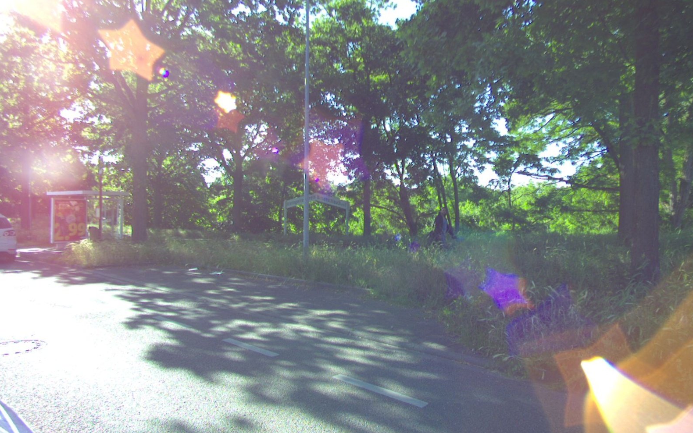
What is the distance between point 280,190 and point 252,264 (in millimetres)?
15642

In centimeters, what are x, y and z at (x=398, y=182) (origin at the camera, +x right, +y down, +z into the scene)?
(296, -185, 2449)

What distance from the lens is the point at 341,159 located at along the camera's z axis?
18.7 meters

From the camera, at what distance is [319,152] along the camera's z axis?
56.5 feet

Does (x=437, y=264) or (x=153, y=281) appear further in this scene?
(x=153, y=281)

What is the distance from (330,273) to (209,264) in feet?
15.1

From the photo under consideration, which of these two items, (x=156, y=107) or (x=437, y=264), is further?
(x=156, y=107)

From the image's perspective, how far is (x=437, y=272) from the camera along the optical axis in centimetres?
744

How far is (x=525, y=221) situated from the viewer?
20.5 meters

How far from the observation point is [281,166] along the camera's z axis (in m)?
19.4

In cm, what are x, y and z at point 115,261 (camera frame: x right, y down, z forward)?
(-673, 128, 1296)

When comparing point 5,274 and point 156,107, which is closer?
point 5,274

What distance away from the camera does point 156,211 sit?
106 feet

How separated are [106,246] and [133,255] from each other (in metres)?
0.86

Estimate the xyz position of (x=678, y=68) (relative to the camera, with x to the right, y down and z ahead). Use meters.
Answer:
(3.60, -1.56, 4.62)

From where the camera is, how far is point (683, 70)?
4.57 metres

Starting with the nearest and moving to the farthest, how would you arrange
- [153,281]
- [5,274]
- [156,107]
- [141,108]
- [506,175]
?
[153,281]
[5,274]
[141,108]
[156,107]
[506,175]

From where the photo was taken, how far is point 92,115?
25179mm

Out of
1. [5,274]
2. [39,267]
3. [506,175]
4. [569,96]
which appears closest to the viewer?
[569,96]

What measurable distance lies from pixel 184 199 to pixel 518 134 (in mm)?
24829

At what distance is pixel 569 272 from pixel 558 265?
3.36 ft

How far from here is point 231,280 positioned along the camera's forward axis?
407 inches

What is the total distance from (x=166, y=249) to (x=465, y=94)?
39.7ft
